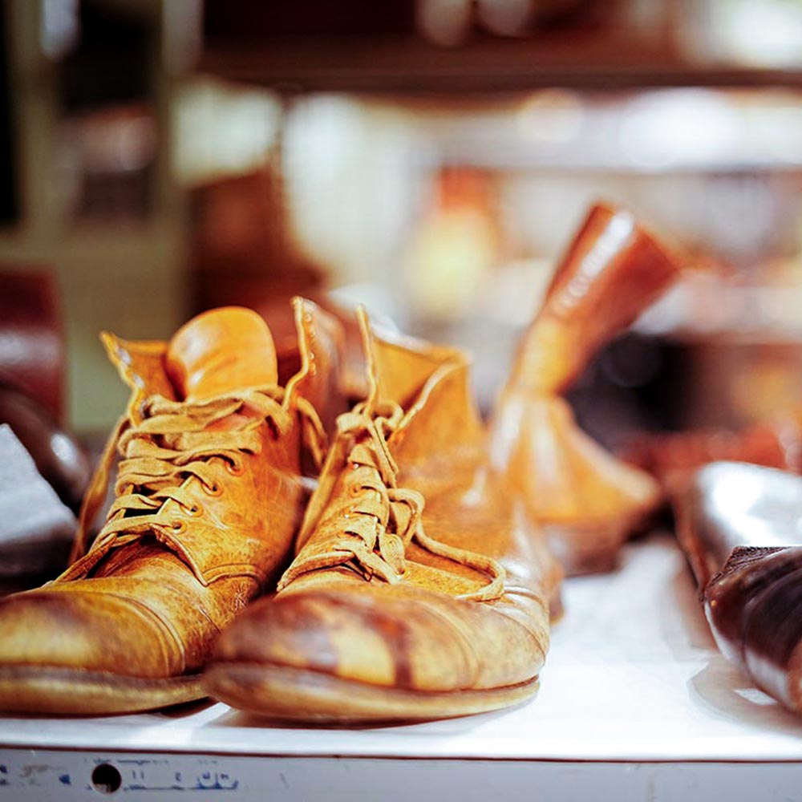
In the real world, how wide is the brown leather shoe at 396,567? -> 4.2 in.
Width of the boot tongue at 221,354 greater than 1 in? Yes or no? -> Yes.
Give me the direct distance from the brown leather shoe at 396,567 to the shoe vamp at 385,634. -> 2.8 in.
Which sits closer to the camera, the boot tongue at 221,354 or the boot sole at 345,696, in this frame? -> The boot sole.
